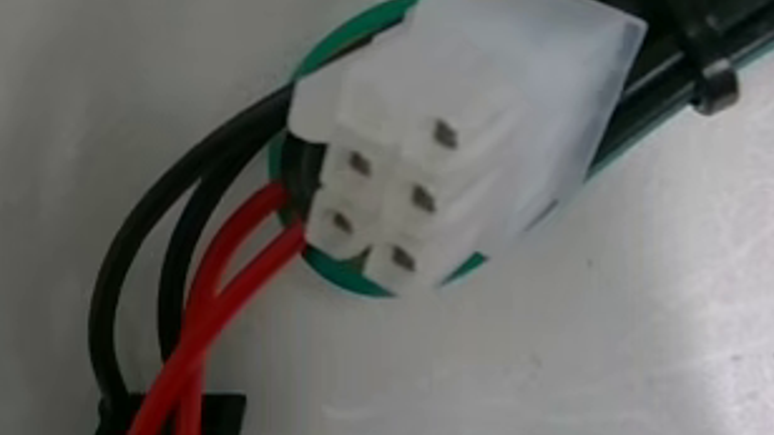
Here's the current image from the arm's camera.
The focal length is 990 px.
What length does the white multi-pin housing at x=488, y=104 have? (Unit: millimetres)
Around 24 millimetres.
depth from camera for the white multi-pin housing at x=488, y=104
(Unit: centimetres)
Around 5.3 centimetres.
